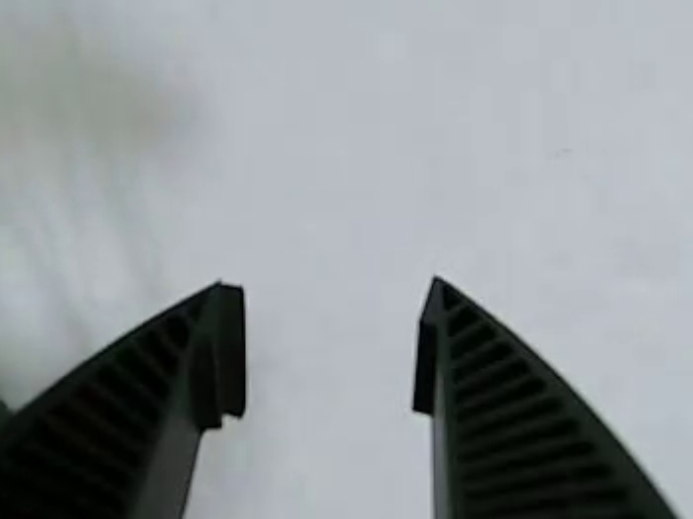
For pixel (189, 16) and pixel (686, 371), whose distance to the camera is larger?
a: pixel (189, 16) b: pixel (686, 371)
b: pixel (686, 371)
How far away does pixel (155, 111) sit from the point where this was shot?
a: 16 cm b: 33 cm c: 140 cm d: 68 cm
a: 16 cm
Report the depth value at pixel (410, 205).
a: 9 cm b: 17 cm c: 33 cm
b: 17 cm
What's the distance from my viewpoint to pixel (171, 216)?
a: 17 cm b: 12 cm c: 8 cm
a: 17 cm
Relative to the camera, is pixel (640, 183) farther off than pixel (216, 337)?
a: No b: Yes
b: Yes
